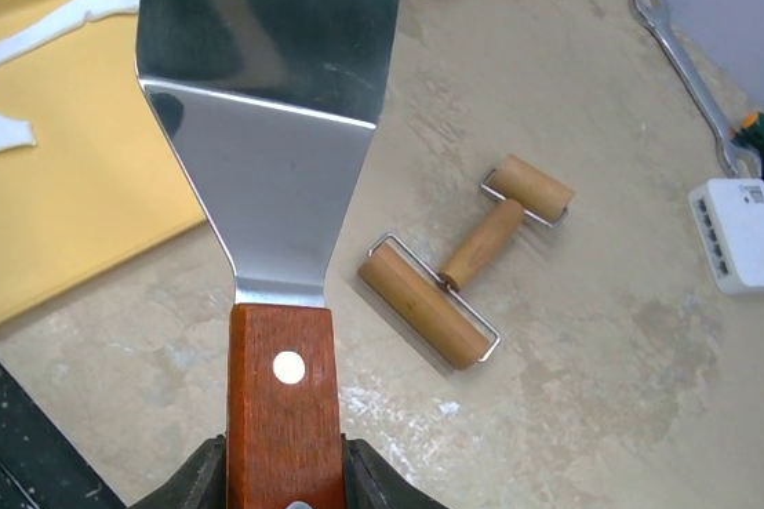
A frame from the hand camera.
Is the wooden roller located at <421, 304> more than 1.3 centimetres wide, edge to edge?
yes
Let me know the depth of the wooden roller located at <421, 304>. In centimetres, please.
42.0 centimetres
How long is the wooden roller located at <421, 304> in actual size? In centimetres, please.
10.5 centimetres
